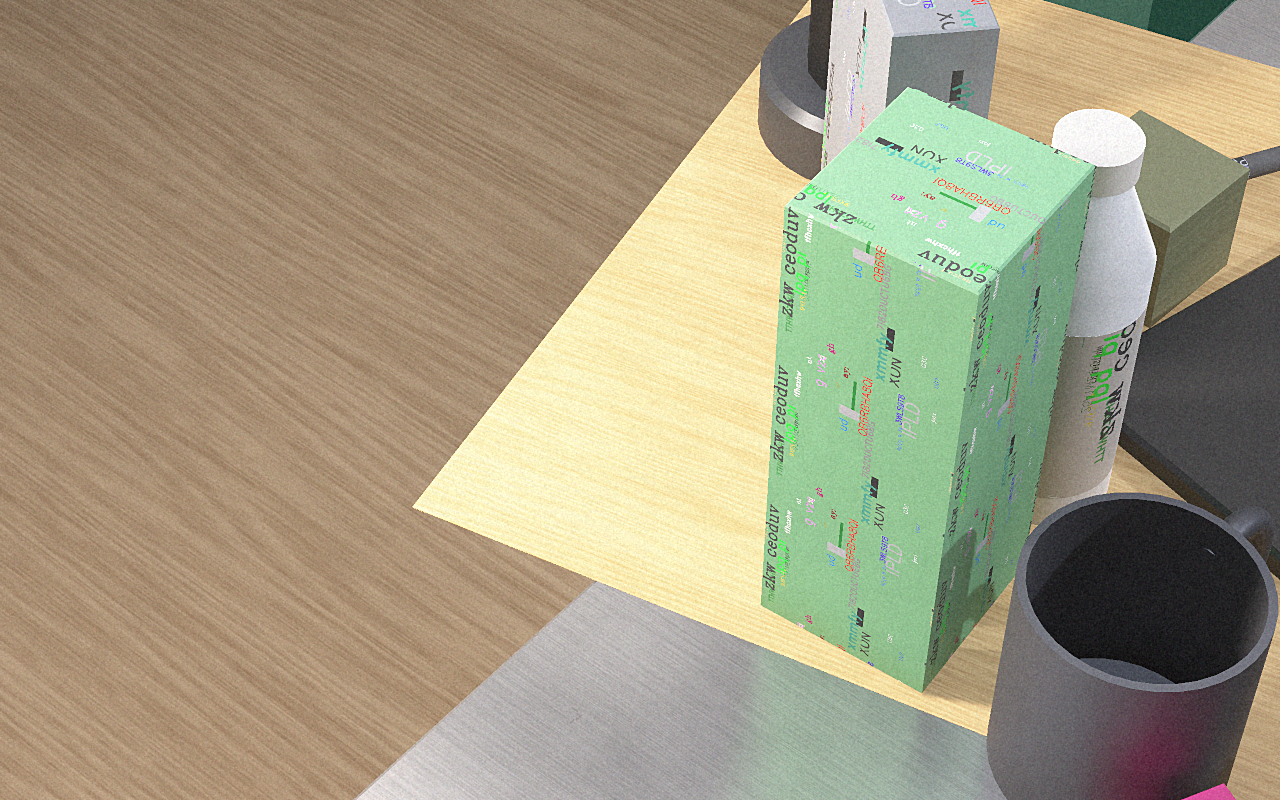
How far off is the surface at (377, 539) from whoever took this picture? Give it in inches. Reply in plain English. Along the camera's viewing axis, the surface at (377, 539) is 76.6 inches out.
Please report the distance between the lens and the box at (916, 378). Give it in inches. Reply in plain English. The camera is separated from the box at (916, 378) by 28.1 inches.
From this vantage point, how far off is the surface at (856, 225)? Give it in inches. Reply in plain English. Relative to the camera, the surface at (856, 225) sits at a depth of 27.4 inches.
